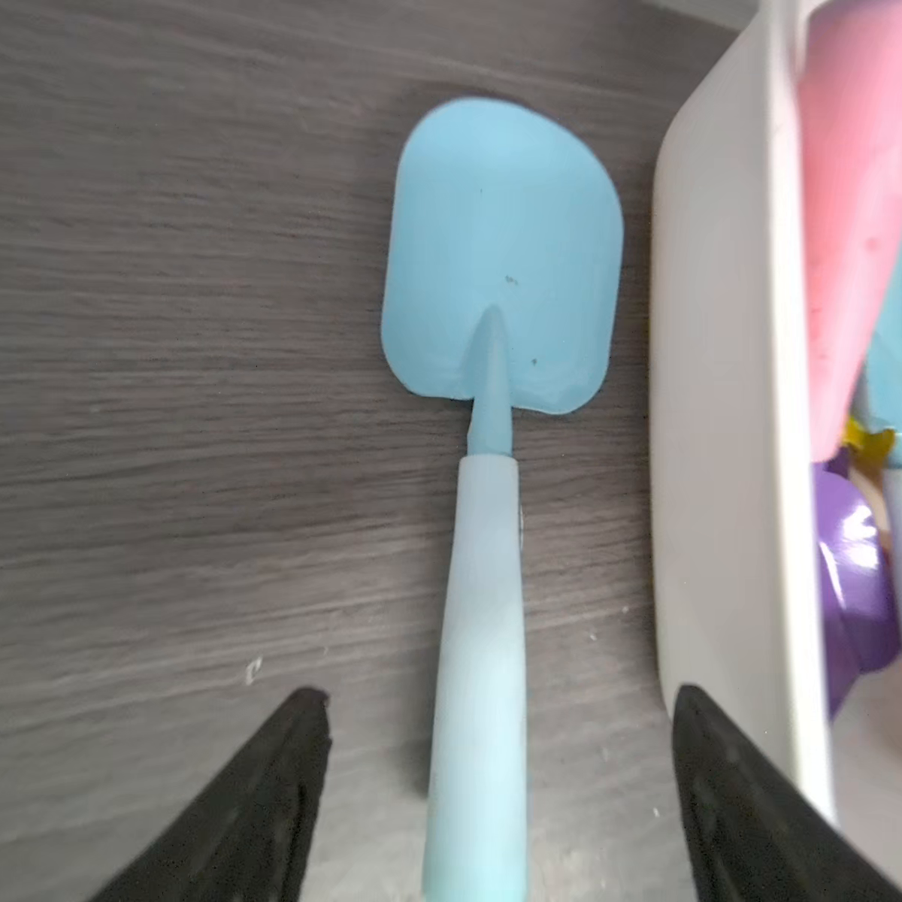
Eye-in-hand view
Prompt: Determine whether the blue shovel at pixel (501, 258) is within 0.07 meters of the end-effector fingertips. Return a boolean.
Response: false

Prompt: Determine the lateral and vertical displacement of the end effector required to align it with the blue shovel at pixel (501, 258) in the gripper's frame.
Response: right: 0.004 meters and up: 0.064 meters

